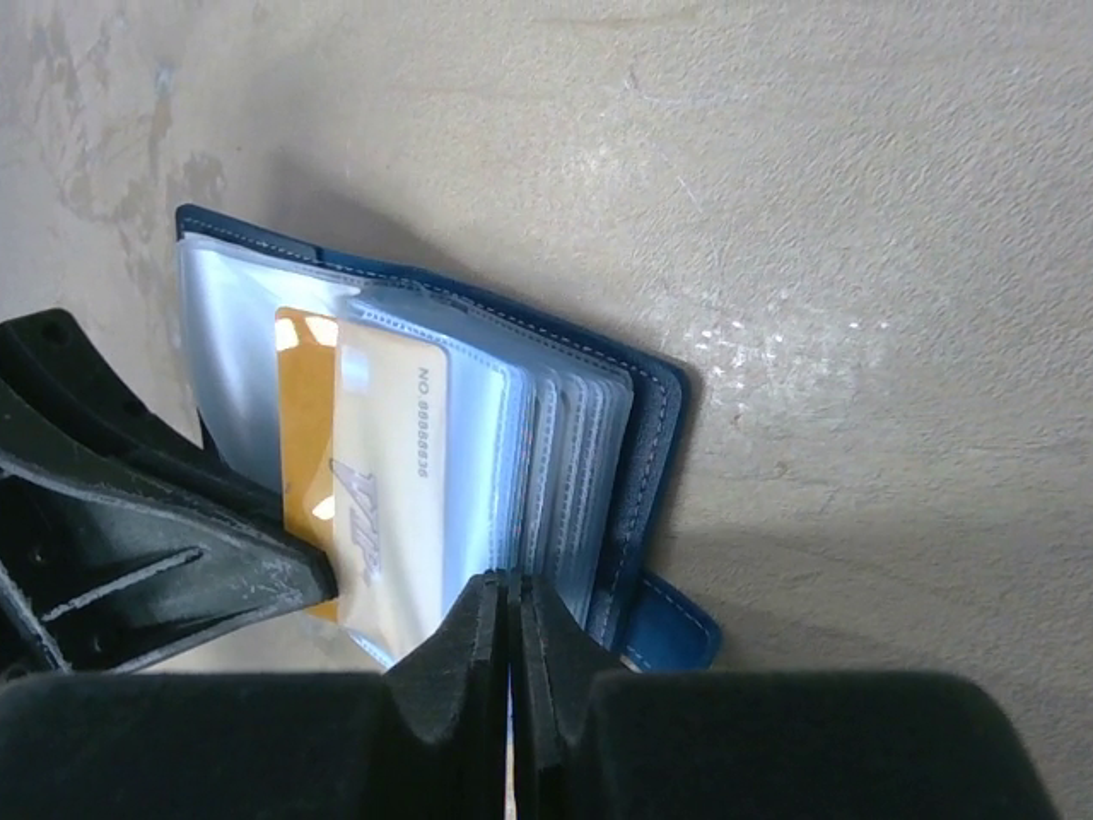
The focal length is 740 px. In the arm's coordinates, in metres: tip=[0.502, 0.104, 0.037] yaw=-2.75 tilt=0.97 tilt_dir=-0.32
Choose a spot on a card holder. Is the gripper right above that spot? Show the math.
Card holder: at (649, 624)
Going straight down, the gripper lands at: (589, 570)
Offset right in the picture: about 0.018 m
Offset up in the picture: about -0.006 m
Picture right, in the arm's axes = (cos(yaw), sin(yaw)) = (cos(-2.75), sin(-2.75)) = (-0.924, -0.382)
Picture up, in the arm's axes = (-sin(yaw), cos(yaw)) = (0.382, -0.924)
Move = offset right * picture right + offset up * picture up = 0.018 * (-0.924, -0.382) + (-0.006) * (0.382, -0.924) = (-0.019, -0.001) m
Goal = tip + move = (0.502, 0.104) + (-0.019, -0.001) = (0.483, 0.103) m
Length of the move = sqrt((-0.019)^2 + (-0.001)^2) = 0.019 m
Lined up (within 0.02 m)? 0.019 < 0.02, so yes
